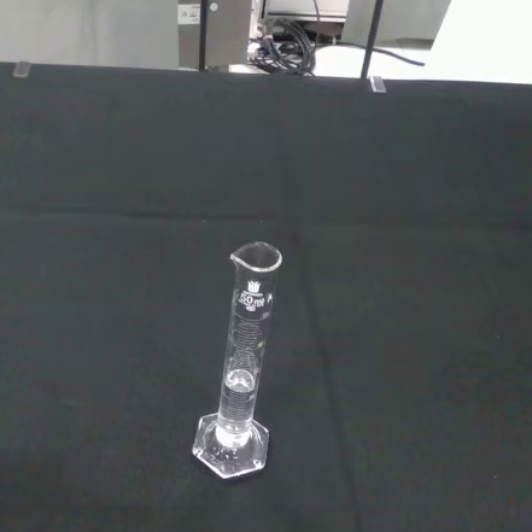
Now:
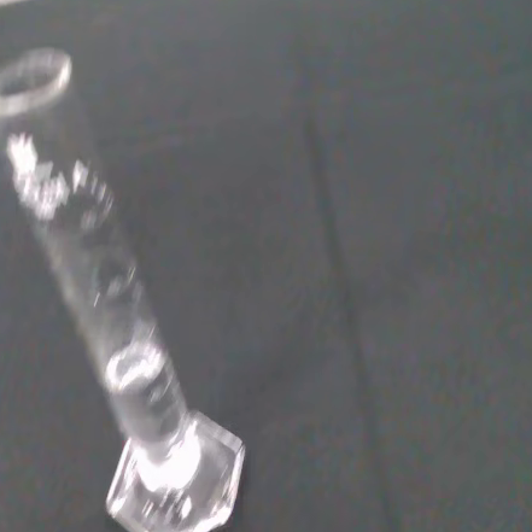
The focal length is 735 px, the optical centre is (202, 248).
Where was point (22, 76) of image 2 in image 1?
[258, 251]
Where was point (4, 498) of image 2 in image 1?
[126, 442]
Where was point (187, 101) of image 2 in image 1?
[215, 190]
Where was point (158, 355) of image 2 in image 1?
[257, 378]
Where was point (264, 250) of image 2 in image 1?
[274, 313]
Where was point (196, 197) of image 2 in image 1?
[227, 266]
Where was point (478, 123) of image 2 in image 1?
[405, 254]
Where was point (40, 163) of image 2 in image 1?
[260, 290]
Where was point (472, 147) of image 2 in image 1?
[400, 270]
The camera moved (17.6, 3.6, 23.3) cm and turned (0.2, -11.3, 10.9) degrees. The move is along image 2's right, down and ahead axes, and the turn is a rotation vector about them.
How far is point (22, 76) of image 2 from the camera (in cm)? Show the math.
Same point in image 1: (258, 251)
Lens distortion: small
With the camera's turn undone = (258, 251) rotated by (-0.2, 11.3, -10.9) degrees = (407, 229)
Disparity in x = 407 - 22 = 385 px
Pixels from centre = 407 - 202 = 205 px
Depth = (focal length * move right - pixels from centre * move ahead) / disparity = (735 * 17.6 - 205 * 23.3) / 385 = (12936 - 4776.5) / 385 = 8159.5 / 385 = 21.2 cm
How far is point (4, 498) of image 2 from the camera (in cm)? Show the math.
Same point in image 1: (126, 442)
Lens distortion: small
With the camera's turn undone = (126, 442) rotated by (-0.2, 11.3, -10.9) degrees = (309, 443)
Disparity in x = 309 - 4 = 305 px
Pixels from centre = 309 - 202 = 107 px
Depth = (focal length * move right - pixels from centre * move ahead) / disparity = (735 * 17.6 - 107 * 23.3) / 305 = (12936 - 2493.1) / 305 = 10442.9 / 305 = 34.2 cm
